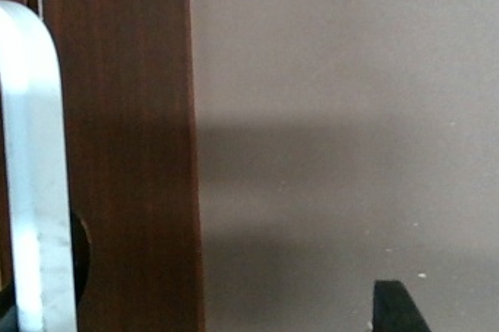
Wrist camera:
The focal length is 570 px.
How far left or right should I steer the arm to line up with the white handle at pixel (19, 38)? 4cm left.
